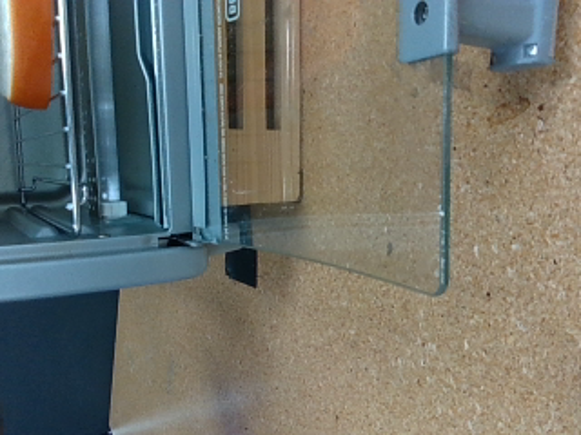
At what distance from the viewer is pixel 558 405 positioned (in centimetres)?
20.7

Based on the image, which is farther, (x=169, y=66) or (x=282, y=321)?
(x=282, y=321)

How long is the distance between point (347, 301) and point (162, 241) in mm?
108

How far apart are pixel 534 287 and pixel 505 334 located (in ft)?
0.082

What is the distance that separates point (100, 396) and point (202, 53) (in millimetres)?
674

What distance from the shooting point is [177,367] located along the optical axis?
0.573 m

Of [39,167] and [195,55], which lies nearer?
[195,55]

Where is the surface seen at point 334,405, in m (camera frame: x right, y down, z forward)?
(0.021, 0.113, 0.333)

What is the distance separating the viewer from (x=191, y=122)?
302 mm

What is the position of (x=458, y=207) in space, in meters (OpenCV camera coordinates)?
(0.069, -0.004, 0.241)

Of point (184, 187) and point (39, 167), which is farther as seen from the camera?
point (39, 167)

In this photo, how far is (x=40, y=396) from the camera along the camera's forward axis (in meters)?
0.762

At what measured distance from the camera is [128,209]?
15.48 inches

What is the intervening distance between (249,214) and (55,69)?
12.5cm

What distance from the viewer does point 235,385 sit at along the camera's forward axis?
1.486 ft

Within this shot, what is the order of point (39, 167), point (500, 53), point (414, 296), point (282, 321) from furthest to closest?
point (39, 167)
point (282, 321)
point (414, 296)
point (500, 53)

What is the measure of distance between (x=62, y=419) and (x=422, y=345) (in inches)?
27.71

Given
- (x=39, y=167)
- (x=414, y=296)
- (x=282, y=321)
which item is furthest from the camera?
(x=39, y=167)

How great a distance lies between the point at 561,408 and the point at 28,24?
0.289 m

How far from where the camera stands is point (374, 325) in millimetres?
296

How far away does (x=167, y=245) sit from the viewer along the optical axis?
1.007 ft

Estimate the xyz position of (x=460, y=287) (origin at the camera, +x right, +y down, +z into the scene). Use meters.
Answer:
(0.070, 0.031, 0.244)

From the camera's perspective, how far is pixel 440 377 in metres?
0.258
